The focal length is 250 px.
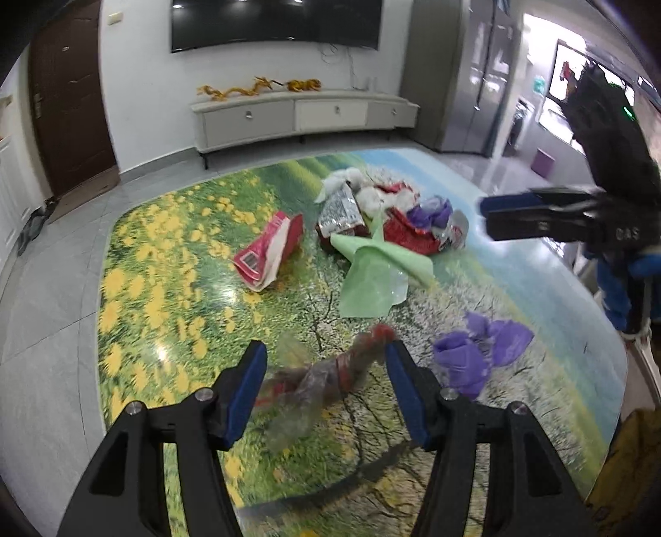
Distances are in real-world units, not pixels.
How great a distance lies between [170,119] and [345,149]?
127.8 cm

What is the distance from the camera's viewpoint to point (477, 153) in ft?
7.240

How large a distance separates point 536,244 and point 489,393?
288mm

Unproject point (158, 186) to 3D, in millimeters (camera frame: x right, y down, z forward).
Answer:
(-1034, -566, 1240)

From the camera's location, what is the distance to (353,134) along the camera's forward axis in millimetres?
1942

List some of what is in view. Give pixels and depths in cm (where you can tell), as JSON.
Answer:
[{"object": "purple wrapper", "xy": [476, 352], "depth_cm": 13.0}, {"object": "white TV cabinet", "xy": [298, 116], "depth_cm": 142.6}, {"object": "grey fridge", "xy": [466, 74]}, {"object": "dark door", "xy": [70, 103]}]

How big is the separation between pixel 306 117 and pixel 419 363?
1.739 meters

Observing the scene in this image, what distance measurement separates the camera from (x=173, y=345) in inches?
6.48

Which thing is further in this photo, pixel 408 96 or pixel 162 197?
pixel 408 96

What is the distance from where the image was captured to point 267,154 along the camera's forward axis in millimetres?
1523

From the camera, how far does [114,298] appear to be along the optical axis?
0.183 meters

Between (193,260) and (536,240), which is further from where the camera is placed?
(536,240)

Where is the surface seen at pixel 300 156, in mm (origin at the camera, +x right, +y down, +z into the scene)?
(-172, -801, 1528)

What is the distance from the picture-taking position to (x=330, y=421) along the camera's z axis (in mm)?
143

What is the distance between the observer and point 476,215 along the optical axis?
0.321m

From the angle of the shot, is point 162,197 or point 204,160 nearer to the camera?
point 162,197

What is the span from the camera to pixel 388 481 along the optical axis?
0.116 m

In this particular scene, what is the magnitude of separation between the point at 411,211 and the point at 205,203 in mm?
249
